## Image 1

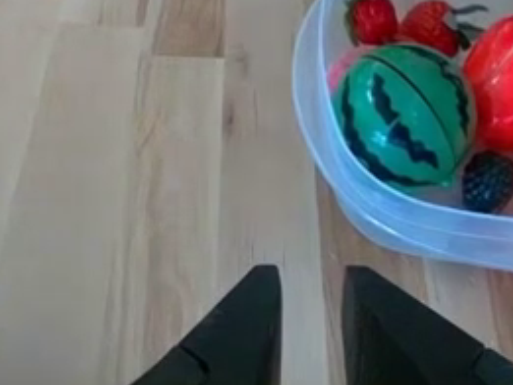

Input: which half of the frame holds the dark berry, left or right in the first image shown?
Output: right
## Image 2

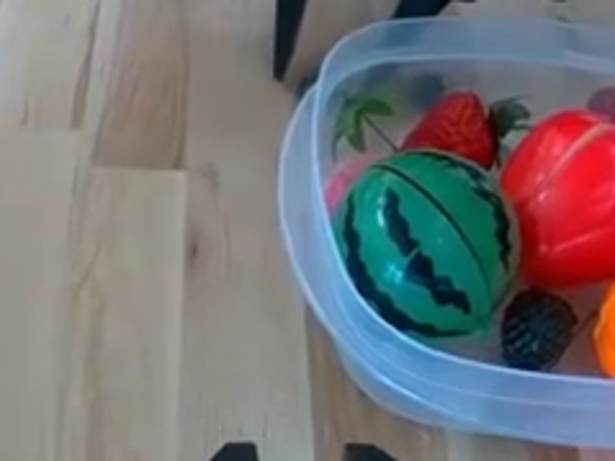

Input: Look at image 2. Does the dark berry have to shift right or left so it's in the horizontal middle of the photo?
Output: left
